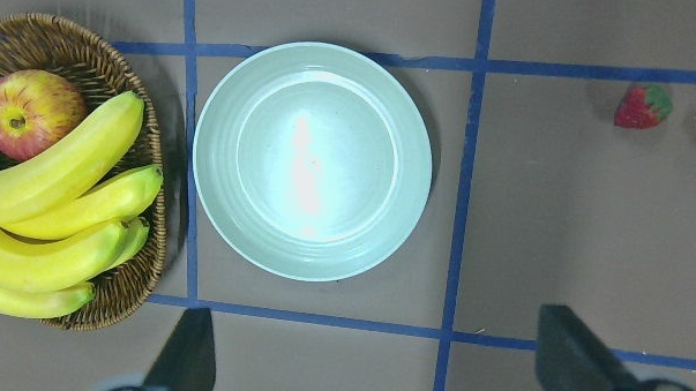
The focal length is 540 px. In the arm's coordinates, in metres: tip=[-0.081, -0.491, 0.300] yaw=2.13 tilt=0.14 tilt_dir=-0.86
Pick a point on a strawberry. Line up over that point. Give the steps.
Strawberry: at (645, 106)
Going straight down, the gripper lands at: (404, 155)
Offset right in the image ≈ 0.170 m
Offset up in the image ≈ 0.040 m
Image right, in the arm's axes = (cos(yaw), sin(yaw)) = (cos(2.13), sin(2.13)) = (-0.531, 0.848)
Image up, in the arm's axes = (-sin(yaw), cos(yaw)) = (-0.848, -0.531)
Move = offset right × image right + offset up × image up = 0.170 × (-0.531, 0.848) + 0.040 × (-0.848, -0.531) = (-0.124, 0.123) m
Target = tip + move = (-0.081, -0.491) + (-0.124, 0.123) = (-0.205, -0.368) m
Distance to move = √((-0.124)² + 0.123²) = 0.175 m
Lined up already (within 0.02 m)? 0.175 ≥ 0.02, so no
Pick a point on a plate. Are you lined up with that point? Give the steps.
Plate: at (312, 153)
Going straight down, the gripper lands at: (404, 155)
Offset right in the image ≈ -0.077 m
Offset up in the image ≈ 0.000 m
Image right, in the arm's axes = (cos(yaw), sin(yaw)) = (cos(2.13), sin(2.13)) = (-0.531, 0.848)
Image up, in the arm's axes = (-sin(yaw), cos(yaw)) = (-0.848, -0.531)
Move = offset right × image right + offset up × image up = -0.077 × (-0.531, 0.848) + 0.000 × (-0.848, -0.531) = (0.041, -0.065) m
Target = tip + move = (-0.081, -0.491) + (0.041, -0.065) = (-0.040, -0.556) m
Distance to move = √(0.041² + (-0.065)²) = 0.077 m
Lined up (within 0.02 m)? 0.077 ≥ 0.02, so no
